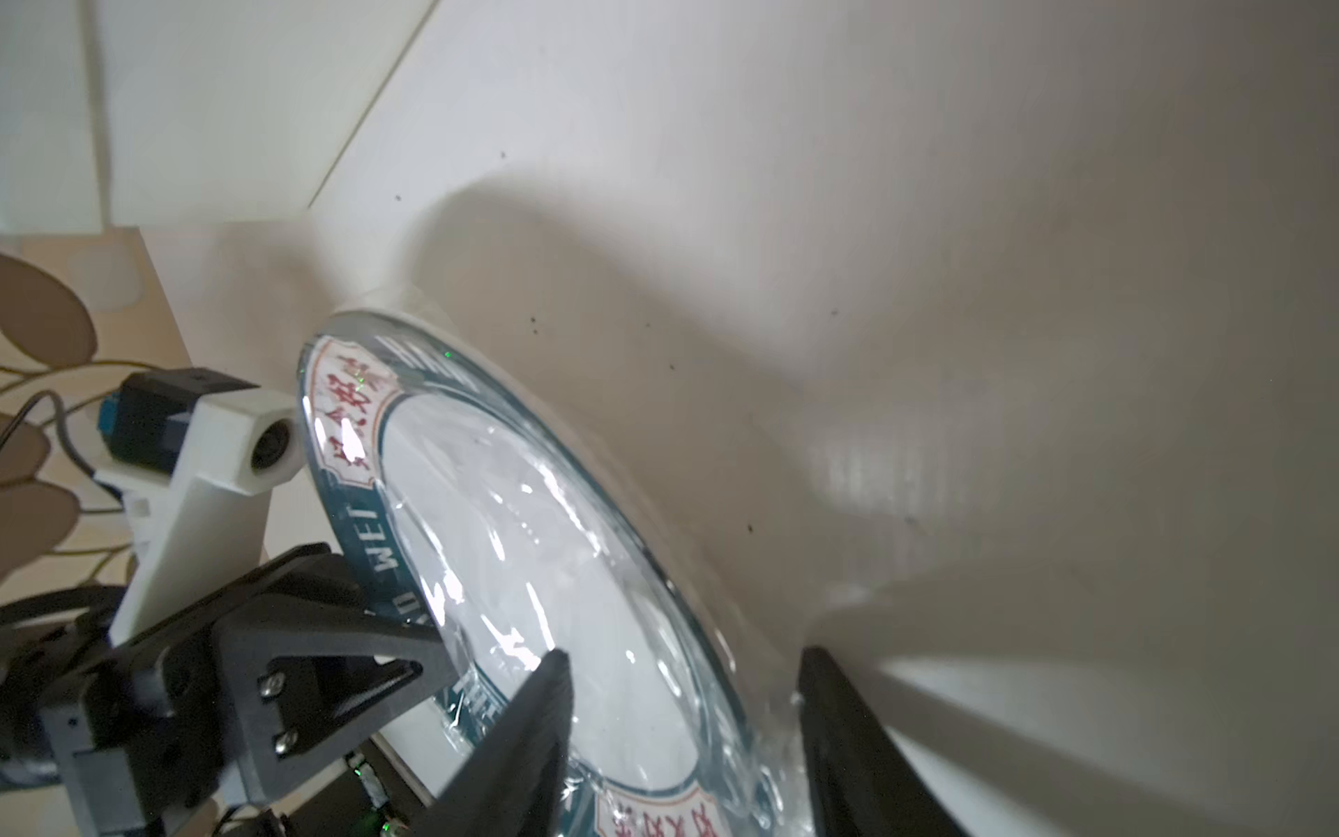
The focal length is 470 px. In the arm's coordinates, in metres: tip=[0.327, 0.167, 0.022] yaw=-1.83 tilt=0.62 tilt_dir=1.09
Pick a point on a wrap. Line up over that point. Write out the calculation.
Wrap: pixel (521, 522)
Spot straight below the gripper: (677, 680)
Gap right in the picture ≈ -0.054 m
Gap up in the picture ≈ 0.013 m
Picture right, in the arm's axes = (cos(yaw), sin(yaw)) = (cos(-1.83), sin(-1.83)) = (-0.256, -0.967)
Picture up, in the arm's axes = (-sin(yaw), cos(yaw)) = (0.967, -0.256)
Move = gap right * picture right + gap up * picture up = -0.054 * (-0.256, -0.967) + 0.013 * (0.967, -0.256) = (0.026, 0.049) m
Goal = tip + move = (0.327, 0.167) + (0.026, 0.049) = (0.353, 0.216) m
Distance to move = sqrt(0.026^2 + 0.049^2) = 0.055 m
Lined up before moving (within 0.02 m)? 0.055 >= 0.02, so no
